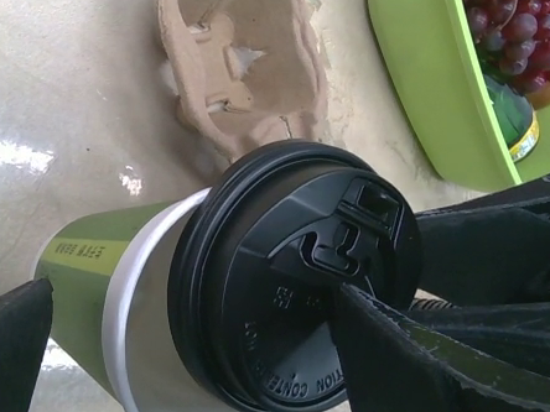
Prompt: what's the forward distance to the black lid at pixel (299, 220) from the fingertips along the approach axis
Tell me briefly.
Response: Close to 0.6 centimetres.

Prompt: Does the black lid at pixel (299, 220) sit on the left-hand side of the gripper in this picture?
Response: no

